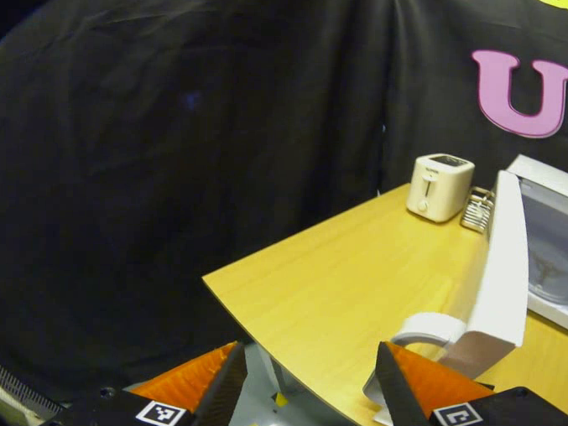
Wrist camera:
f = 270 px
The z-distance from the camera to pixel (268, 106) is 0.611 m.
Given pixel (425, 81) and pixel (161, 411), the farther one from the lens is pixel (425, 81).
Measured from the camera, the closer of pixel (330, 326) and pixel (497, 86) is pixel (330, 326).
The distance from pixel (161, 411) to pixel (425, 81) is 1.017 m.
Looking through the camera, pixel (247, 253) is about 0.732 m away.
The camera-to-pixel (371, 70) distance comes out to 0.743 m.
